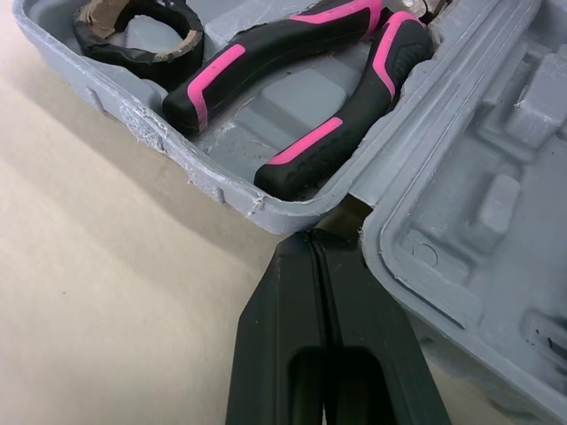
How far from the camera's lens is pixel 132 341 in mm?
87

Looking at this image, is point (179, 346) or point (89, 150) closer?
point (179, 346)

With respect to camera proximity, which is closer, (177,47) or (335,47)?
(177,47)

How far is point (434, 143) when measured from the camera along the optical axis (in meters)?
0.10

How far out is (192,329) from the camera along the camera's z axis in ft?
0.29

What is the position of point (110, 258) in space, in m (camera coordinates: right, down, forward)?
(-0.048, 0.012, 0.097)

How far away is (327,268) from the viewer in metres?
0.08

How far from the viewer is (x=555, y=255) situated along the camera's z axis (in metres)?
0.11

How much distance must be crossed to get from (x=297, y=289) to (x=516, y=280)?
0.234 ft

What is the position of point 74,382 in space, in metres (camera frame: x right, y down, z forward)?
(-0.048, 0.039, 0.081)

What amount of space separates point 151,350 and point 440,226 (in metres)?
0.09

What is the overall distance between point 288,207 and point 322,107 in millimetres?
55

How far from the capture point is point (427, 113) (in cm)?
11.5

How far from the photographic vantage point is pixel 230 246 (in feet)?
0.34

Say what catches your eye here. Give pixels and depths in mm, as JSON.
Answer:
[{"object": "pliers", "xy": [344, 131], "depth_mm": 105}, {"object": "tape roll", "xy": [138, 31], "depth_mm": 126}]

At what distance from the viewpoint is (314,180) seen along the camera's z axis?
10.0 cm

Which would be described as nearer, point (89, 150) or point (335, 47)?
point (89, 150)

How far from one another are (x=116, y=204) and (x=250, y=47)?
66mm
